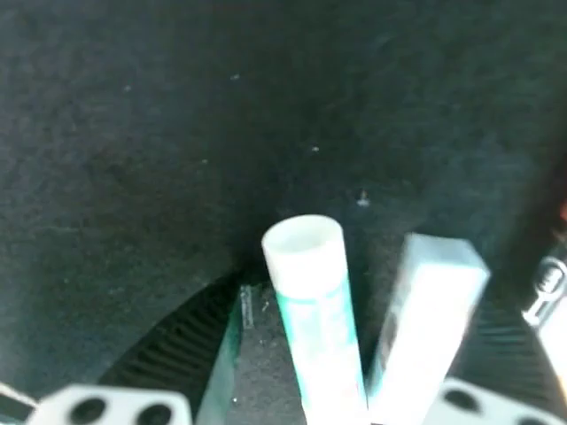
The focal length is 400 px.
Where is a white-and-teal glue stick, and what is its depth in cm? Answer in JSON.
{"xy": [304, 245], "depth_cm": 9.1}
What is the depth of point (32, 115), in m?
0.098
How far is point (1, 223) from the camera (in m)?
0.114
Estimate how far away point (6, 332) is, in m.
0.135
